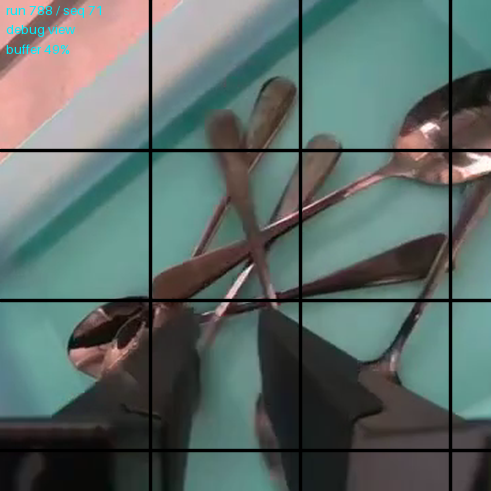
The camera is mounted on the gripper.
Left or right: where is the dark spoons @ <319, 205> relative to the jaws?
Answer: Right
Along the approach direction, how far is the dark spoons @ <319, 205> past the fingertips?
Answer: About 9.6 cm
